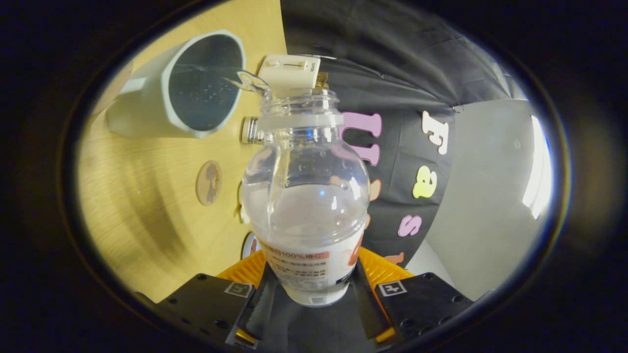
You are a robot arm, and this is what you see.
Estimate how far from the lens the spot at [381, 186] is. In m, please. Around 0.917 m.
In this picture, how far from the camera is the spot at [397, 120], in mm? About 843 mm from the camera.
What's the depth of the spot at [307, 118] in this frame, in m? I'd say 0.064 m.
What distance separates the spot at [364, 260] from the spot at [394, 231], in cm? 112.3 cm
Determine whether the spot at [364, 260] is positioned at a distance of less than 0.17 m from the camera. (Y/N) Y.
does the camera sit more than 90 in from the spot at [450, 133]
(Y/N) N.
